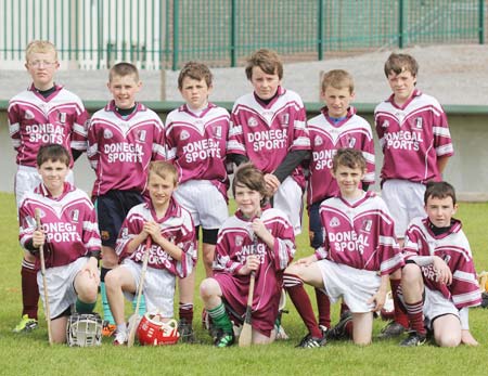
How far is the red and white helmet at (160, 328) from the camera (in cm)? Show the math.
Endpoints: (136, 333), (179, 333)
Physical size: about 24.6 cm
Apparent size = 179 - 136 = 43 px
Focal length: about 1750 px
Distance = focal length * physical size / apparent size = 1750 * 24.6 / 43 = 1001.2 cm
